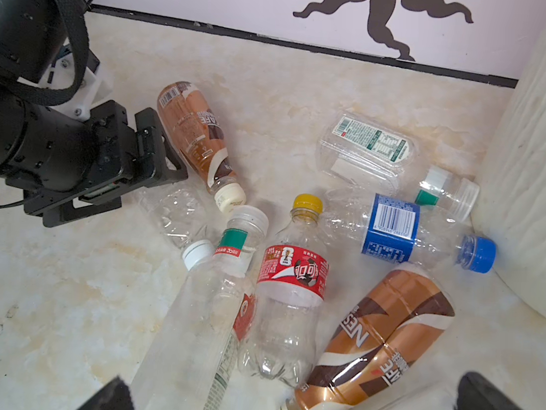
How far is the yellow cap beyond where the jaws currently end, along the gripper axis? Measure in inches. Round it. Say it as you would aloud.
nine inches
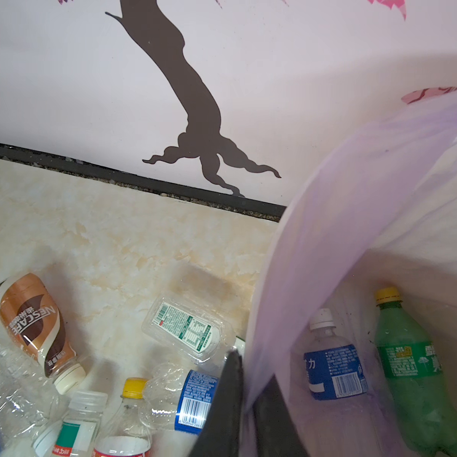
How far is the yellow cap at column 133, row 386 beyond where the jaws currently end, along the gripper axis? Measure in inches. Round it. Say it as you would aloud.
five inches
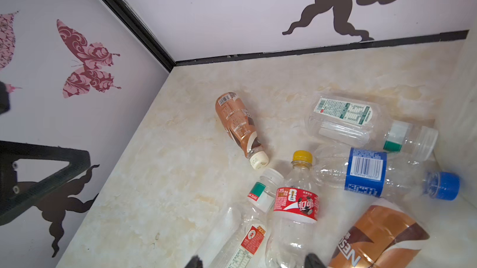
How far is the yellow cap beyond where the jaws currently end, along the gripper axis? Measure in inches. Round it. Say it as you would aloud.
eight inches
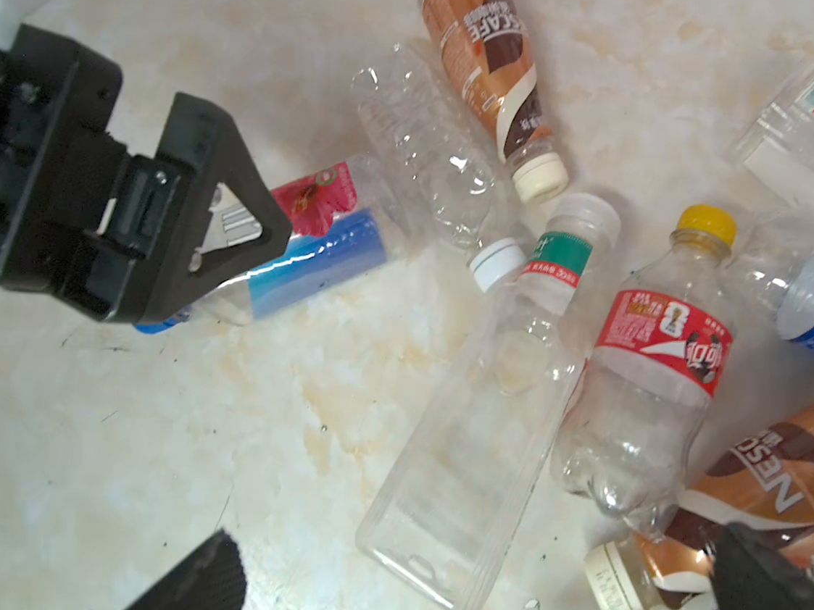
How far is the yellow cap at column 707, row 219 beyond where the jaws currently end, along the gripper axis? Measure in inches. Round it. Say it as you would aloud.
seven inches
